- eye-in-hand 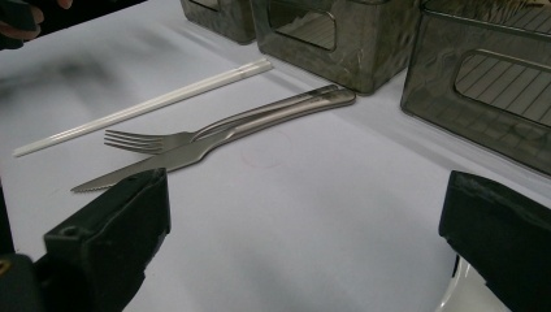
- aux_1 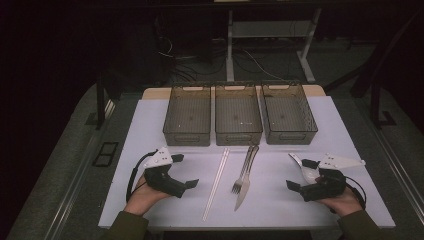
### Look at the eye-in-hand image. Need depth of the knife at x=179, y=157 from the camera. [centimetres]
21.5

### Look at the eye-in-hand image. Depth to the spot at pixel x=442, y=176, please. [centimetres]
17.3

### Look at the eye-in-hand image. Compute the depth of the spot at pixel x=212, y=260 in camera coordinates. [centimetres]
16.0

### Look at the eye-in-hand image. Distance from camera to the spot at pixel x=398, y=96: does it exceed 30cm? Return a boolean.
False

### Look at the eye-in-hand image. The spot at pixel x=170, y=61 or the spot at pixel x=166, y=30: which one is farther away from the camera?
spot at pixel x=166, y=30

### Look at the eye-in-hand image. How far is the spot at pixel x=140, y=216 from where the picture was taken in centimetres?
6.8

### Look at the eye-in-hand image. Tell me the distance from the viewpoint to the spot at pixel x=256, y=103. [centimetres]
25.4

